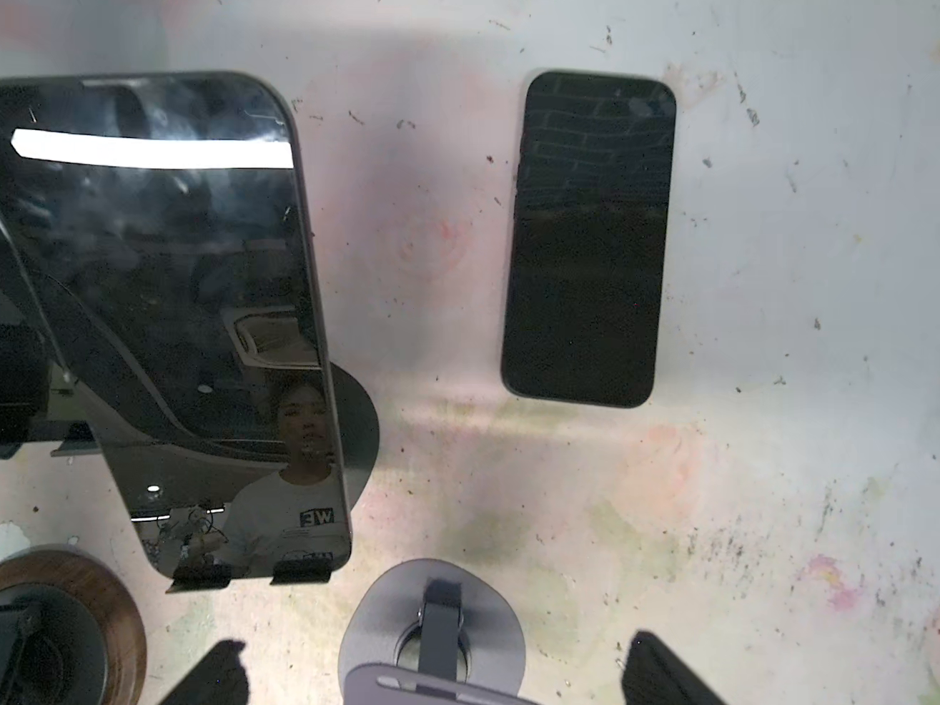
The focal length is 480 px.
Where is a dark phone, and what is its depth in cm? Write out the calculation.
Location: (590, 209)
Endpoints: (575, 402), (601, 75)
Apparent span = √((601 - 575)² + (402 - 75)²) = 328 px
True span ≈ 14.8 cm
Distance from the camera = focal length · true span / apparent span = 480 · 14.8 / 328 = 21.7 cm
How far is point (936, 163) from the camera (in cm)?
24.0
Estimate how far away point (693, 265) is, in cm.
23.7
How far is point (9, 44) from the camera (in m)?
0.246
